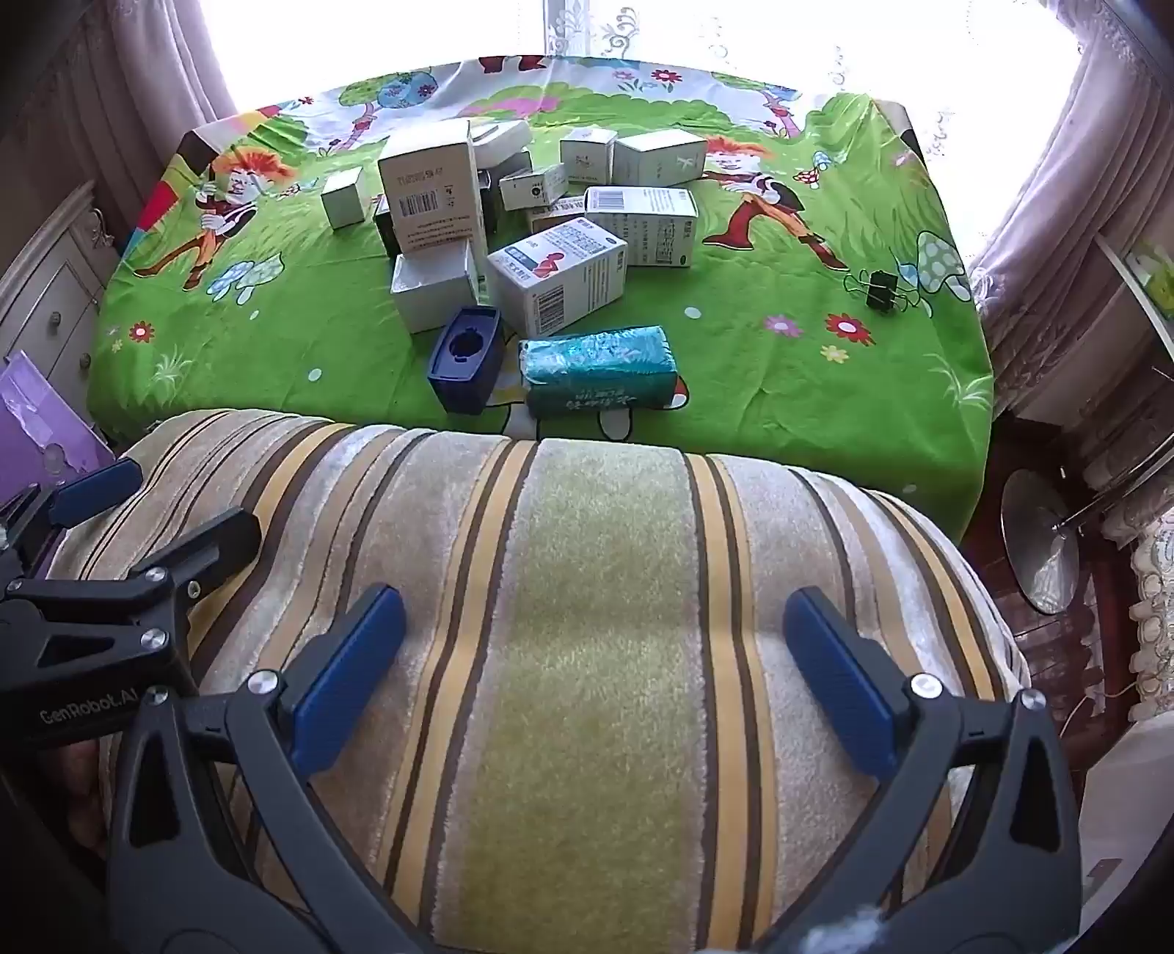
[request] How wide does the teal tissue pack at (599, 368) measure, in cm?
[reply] 3.5 centimetres
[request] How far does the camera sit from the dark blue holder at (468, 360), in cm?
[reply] 20.2 centimetres
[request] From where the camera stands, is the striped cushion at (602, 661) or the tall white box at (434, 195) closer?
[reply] the striped cushion
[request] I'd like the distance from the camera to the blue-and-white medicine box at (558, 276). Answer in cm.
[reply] 21.1 centimetres
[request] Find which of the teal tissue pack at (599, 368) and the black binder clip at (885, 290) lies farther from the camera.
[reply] the black binder clip
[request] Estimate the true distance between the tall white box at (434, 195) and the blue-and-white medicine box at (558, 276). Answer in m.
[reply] 0.090 metres
